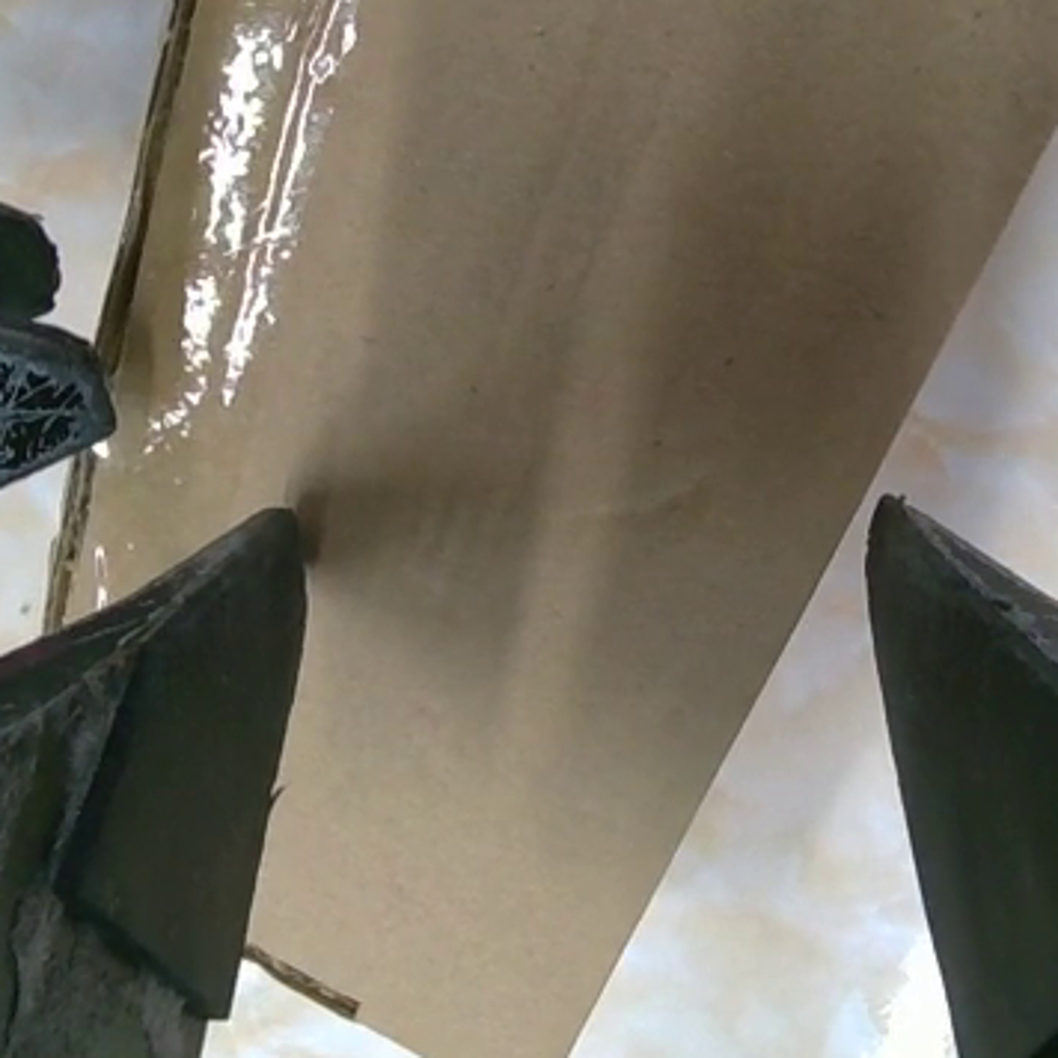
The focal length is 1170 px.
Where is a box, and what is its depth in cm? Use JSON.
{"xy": [634, 43], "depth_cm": 11.9}
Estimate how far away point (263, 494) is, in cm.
14.7
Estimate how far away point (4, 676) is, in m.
0.09
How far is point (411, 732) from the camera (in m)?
0.15
